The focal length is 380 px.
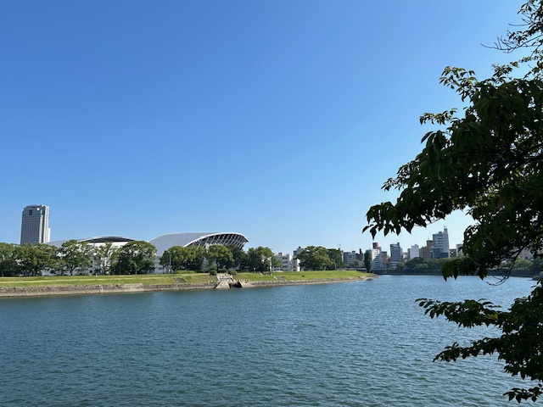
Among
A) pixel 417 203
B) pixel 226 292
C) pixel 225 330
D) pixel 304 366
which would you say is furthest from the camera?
pixel 226 292

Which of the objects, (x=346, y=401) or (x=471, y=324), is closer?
(x=471, y=324)

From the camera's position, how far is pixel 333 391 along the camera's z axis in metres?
15.1

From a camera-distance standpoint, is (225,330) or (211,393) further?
(225,330)

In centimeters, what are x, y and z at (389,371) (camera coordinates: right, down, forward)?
(549, 781, 1748)

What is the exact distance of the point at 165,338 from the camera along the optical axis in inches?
1011

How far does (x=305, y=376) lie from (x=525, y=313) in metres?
13.0

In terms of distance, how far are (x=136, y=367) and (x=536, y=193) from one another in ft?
64.0

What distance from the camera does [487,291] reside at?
227 ft

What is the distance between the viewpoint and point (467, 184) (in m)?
3.80

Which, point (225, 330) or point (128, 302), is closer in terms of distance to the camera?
point (225, 330)

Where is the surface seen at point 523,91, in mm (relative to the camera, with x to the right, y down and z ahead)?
(2033, -899, 3039)

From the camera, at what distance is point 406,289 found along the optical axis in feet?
246

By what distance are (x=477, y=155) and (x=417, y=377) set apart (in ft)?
53.6

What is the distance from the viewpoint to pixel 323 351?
2139cm

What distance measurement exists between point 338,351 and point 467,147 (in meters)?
20.4

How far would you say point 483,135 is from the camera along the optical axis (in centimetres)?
294

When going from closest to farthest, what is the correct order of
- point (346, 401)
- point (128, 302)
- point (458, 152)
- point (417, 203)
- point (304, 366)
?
point (458, 152)
point (417, 203)
point (346, 401)
point (304, 366)
point (128, 302)

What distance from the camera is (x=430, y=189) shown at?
357 cm

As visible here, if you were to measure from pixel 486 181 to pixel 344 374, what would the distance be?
15.8 metres

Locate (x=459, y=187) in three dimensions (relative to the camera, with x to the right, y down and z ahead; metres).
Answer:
(1.96, -0.16, 3.94)

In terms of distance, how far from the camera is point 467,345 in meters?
21.5

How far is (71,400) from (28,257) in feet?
241
